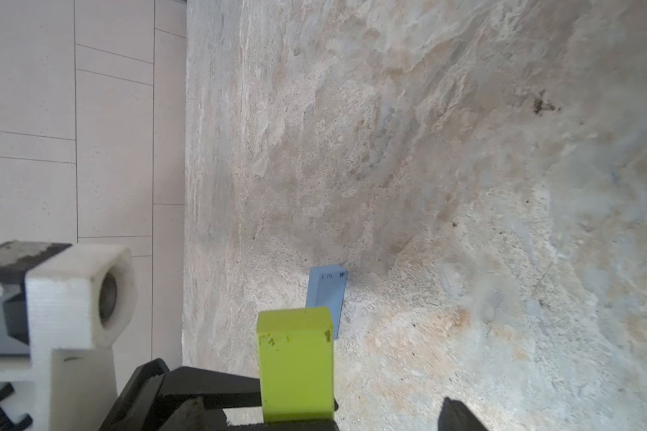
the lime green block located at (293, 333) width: 3.0 cm
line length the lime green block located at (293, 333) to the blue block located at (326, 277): 13.4 cm
